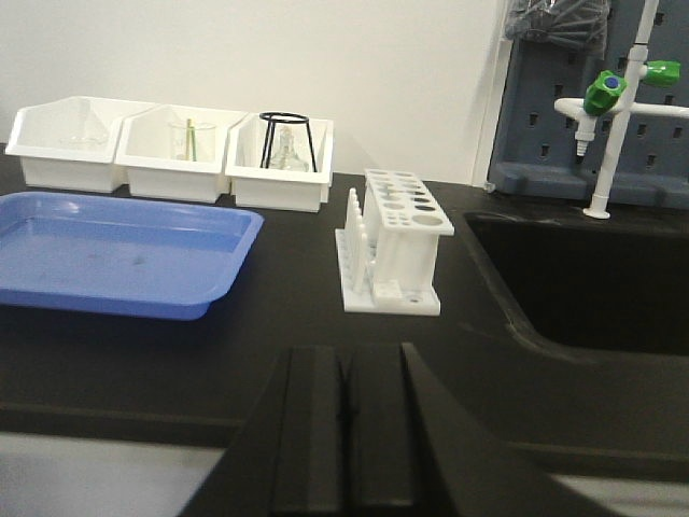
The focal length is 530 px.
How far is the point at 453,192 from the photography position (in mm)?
1008

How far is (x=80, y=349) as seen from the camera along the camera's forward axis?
1.451 feet

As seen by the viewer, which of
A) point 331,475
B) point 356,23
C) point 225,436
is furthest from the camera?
point 356,23

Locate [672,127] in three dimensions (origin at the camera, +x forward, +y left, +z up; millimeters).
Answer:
(1015, -620, 221)

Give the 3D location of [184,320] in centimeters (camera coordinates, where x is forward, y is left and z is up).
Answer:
(49.4, 14.7, -7.1)

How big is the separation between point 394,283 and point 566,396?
0.193 m

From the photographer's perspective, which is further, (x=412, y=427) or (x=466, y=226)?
(x=466, y=226)

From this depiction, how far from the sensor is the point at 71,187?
2.680 ft

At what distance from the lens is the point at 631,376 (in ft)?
1.553

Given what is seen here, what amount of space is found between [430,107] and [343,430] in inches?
39.38

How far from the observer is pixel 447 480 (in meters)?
0.070

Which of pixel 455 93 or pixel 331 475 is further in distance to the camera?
pixel 455 93

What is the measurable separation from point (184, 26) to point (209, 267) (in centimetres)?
59.0

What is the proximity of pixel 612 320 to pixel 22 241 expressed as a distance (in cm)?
88.7

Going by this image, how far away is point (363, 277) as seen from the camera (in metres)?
0.561

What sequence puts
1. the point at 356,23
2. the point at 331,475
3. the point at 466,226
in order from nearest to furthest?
the point at 331,475 → the point at 466,226 → the point at 356,23

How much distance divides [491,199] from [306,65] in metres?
0.428

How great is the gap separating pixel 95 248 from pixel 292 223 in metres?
0.258

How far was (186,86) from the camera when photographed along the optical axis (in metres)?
1.020

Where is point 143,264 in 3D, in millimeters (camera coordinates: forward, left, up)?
(596, 223, -23)

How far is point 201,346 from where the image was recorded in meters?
0.460

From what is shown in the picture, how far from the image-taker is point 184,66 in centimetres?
100.7

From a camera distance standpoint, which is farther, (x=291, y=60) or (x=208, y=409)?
(x=291, y=60)
